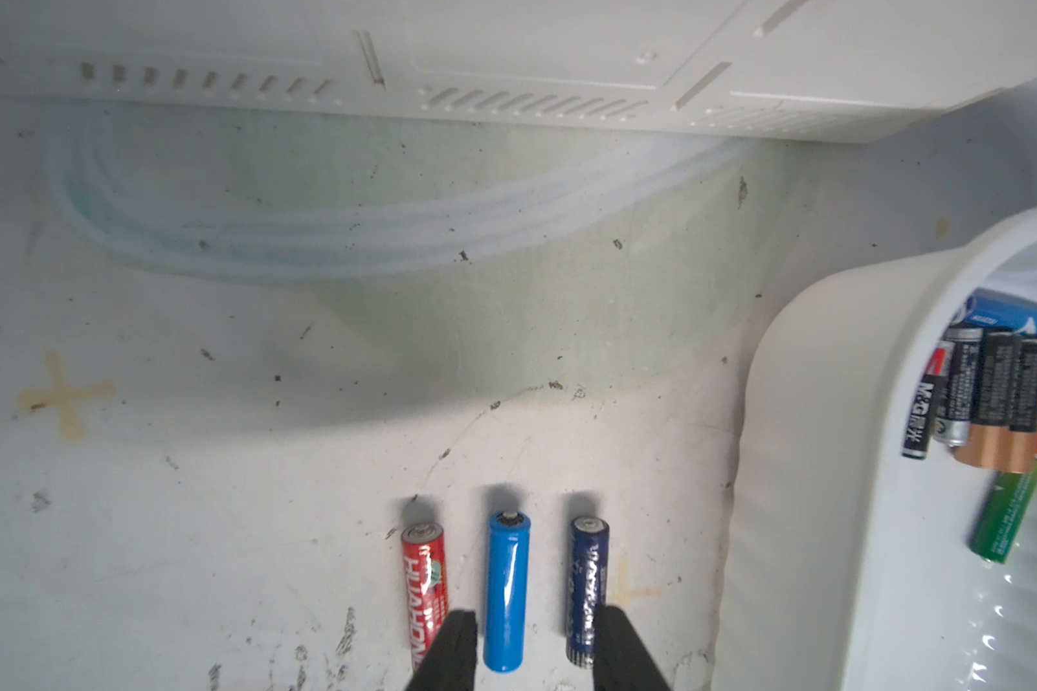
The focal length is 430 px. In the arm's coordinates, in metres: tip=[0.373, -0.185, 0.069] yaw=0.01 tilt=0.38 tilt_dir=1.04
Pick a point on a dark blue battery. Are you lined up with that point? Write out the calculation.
Dark blue battery: pixel (588, 562)
Going straight down, the gripper lands at: (503, 496)
Gap right in the picture ≈ 0.027 m
Gap up in the picture ≈ -0.019 m
Picture right, in the arm's axes = (cos(yaw), sin(yaw)) = (cos(0.01), sin(0.01)) = (1.000, 0.010)
Picture up, in the arm's axes = (-sin(yaw), cos(yaw)) = (-0.010, 1.000)
Move = gap right · picture right + gap up · picture up = 0.027 · (1.000, 0.010) + (-0.019) · (-0.010, 1.000) = (0.027, -0.019) m
Goal = tip + move = (0.373, -0.185) + (0.027, -0.019) = (0.400, -0.204) m
Length of the move = √(0.027² + (-0.019)²) = 0.033 m
Lined up (within 0.02 m)? 0.033 ≥ 0.02, so no
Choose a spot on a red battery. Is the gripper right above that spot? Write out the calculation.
Red battery: pixel (424, 536)
Going straight down, the gripper lands at: (503, 496)
Gap right in the picture ≈ -0.027 m
Gap up in the picture ≈ -0.007 m
Picture right, in the arm's axes = (cos(yaw), sin(yaw)) = (cos(0.01), sin(0.01)) = (1.000, 0.010)
Picture up, in the arm's axes = (-sin(yaw), cos(yaw)) = (-0.010, 1.000)
Move = gap right · picture right + gap up · picture up = -0.027 · (1.000, 0.010) + (-0.007) · (-0.010, 1.000) = (-0.027, -0.007) m
Goal = tip + move = (0.373, -0.185) + (-0.027, -0.007) = (0.346, -0.192) m
Length of the move = √((-0.027)² + (-0.007)²) = 0.028 m
Lined up (within 0.02 m)? 0.028 ≥ 0.02, so no
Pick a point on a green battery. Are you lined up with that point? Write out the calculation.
Green battery: pixel (994, 536)
Going straight down, the gripper lands at: (503, 496)
Gap right in the picture ≈ 0.199 m
Gap up in the picture ≈ -0.028 m
Picture right, in the arm's axes = (cos(yaw), sin(yaw)) = (cos(0.01), sin(0.01)) = (1.000, 0.010)
Picture up, in the arm's axes = (-sin(yaw), cos(yaw)) = (-0.010, 1.000)
Move = gap right · picture right + gap up · picture up = 0.199 · (1.000, 0.010) + (-0.028) · (-0.010, 1.000) = (0.199, -0.026) m
Goal = tip + move = (0.373, -0.185) + (0.199, -0.026) = (0.572, -0.211) m
Length of the move = √(0.199² + (-0.026)²) = 0.201 m
Lined up (within 0.02 m)? 0.201 ≥ 0.02, so no
